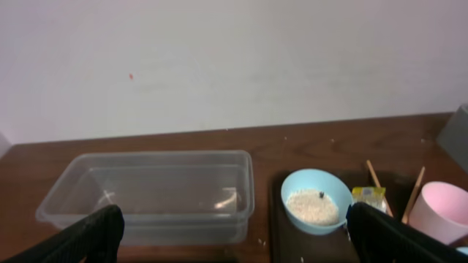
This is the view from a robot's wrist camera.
Give the horizontal offset in the image from the fingertips to the bowl at (304,179). (Unit: millimetres)

right 133

How far to go forward till I'm level with the bowl at (304,179) (millimetres)? Just the number.

299

